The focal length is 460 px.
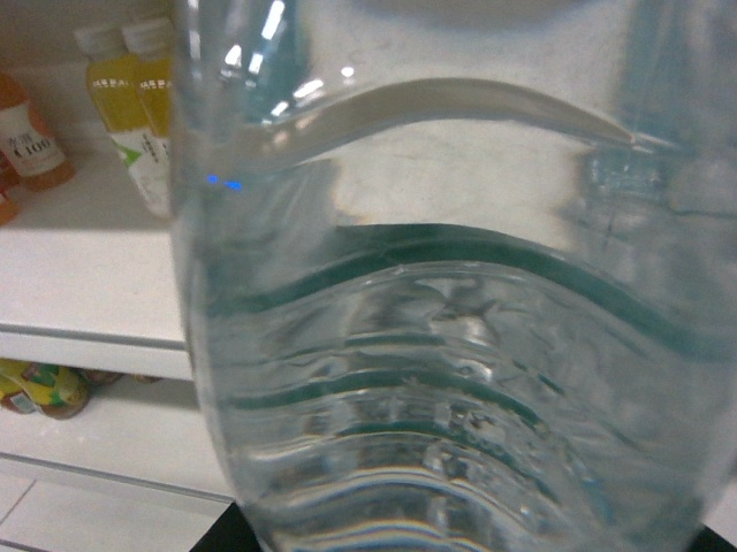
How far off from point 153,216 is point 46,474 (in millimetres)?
415

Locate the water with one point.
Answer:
(460, 344)

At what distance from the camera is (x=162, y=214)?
485 millimetres

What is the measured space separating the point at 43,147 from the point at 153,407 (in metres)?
0.382

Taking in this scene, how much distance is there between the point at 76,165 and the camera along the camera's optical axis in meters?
0.652

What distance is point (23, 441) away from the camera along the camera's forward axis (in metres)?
0.665

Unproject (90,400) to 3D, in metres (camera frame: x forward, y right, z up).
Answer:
(0.703, -0.437, -0.173)

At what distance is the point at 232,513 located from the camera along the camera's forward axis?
90 mm

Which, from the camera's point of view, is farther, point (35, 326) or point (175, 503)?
point (175, 503)

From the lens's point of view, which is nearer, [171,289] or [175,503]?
[171,289]

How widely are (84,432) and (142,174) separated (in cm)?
42.7

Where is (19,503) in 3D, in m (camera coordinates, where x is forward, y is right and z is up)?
(0.636, -0.492, -0.297)

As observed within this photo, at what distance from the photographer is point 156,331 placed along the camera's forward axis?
0.364m

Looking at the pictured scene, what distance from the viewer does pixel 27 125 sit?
566 mm

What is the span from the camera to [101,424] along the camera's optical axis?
66.7 cm

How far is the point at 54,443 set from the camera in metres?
0.656

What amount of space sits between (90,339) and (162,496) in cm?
31.1
